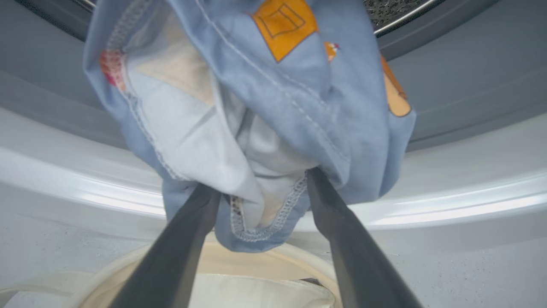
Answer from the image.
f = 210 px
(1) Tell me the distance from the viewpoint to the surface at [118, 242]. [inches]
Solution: 8.1
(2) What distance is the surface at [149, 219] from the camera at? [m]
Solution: 0.195
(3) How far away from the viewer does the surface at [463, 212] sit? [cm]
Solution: 12.5
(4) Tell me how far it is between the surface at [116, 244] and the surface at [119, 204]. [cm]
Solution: 5.3
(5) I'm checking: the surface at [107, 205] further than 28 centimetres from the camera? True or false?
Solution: False.
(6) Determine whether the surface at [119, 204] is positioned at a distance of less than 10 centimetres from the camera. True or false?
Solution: False.
